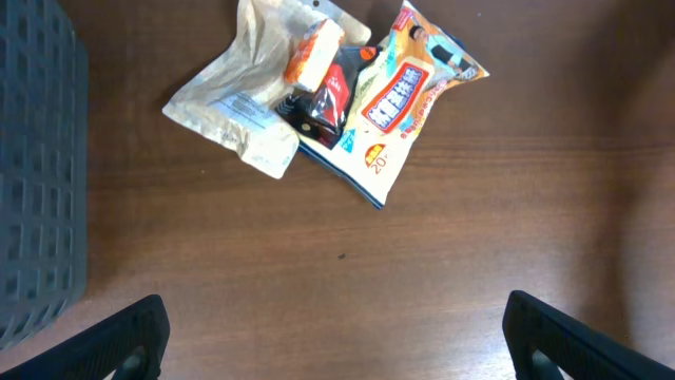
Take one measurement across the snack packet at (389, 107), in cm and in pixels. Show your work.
Actual size ≈ 20.0 cm
Edge pixels: (337, 173), (447, 36)
Size in pixels = sqrt((447 - 337)^2 + (173 - 36)^2) = 176 px
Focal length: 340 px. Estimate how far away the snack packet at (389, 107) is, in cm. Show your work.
Distance = focal length * actual size / size in pixels = 340 * 20.0 / 176 = 38.6 cm
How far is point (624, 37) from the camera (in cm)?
47.6
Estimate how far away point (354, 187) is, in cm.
40.0
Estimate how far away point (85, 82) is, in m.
0.397
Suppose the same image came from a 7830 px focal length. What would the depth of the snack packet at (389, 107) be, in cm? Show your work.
Distance = focal length * actual size / size in pixels = 7830 * 20.0 / 176 = 889.8 cm
